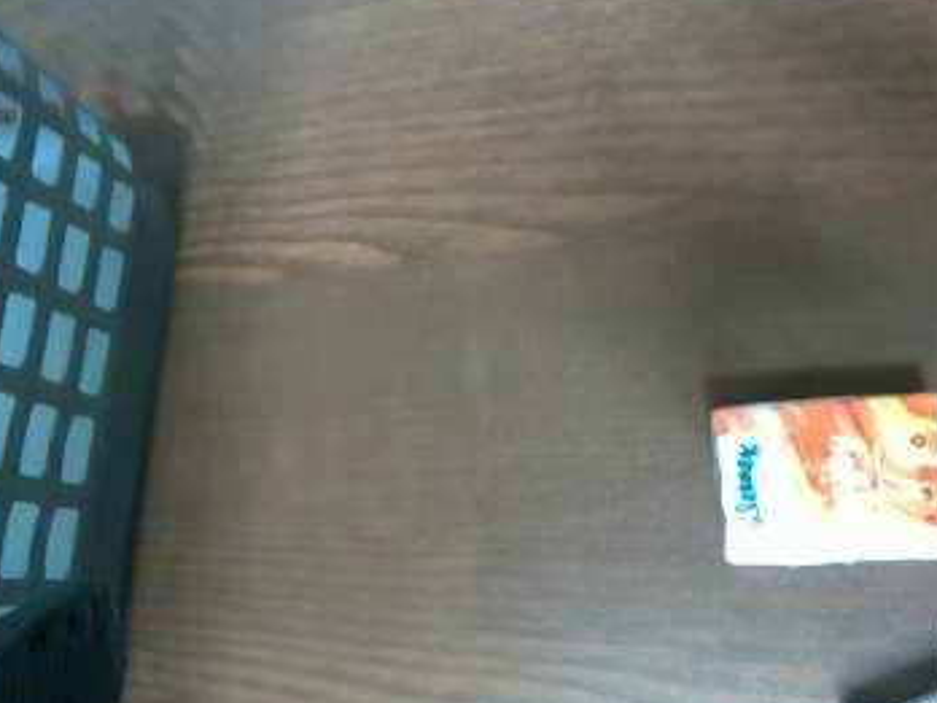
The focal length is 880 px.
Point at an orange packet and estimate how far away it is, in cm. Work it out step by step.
Position in the image: (833, 483)
Edges: (829, 399), (839, 560)
Apparent span = √((839 − 829)² + (560 − 399)²) = 161 px
Physical span ≈ 5.2 cm
Distance from the camera = focal length × physical span ÷ apparent span = 880 × 5.2 ÷ 161 = 28.4 cm
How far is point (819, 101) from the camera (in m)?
0.352
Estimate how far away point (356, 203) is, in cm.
40.3
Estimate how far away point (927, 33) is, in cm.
34.8
